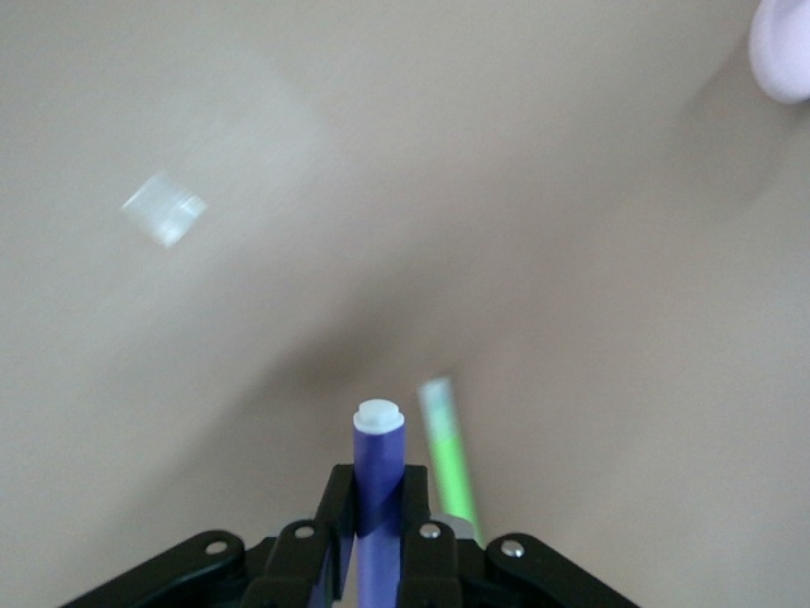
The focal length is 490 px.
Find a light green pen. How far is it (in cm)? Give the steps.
Position in the image: (446, 443)
Edges: (433, 465), (464, 459)
Apparent span = √((464 − 433)² + (465 − 459)²) = 32 px
True span ≈ 2.0 cm
Depth = focal length × true span ÷ apparent span = 490 × 2.0 ÷ 32 = 30.6 cm
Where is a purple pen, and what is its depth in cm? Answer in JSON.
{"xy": [377, 418], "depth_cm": 14.2}
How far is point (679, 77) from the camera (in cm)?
32.5
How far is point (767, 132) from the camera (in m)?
0.351
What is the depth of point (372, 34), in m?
0.271
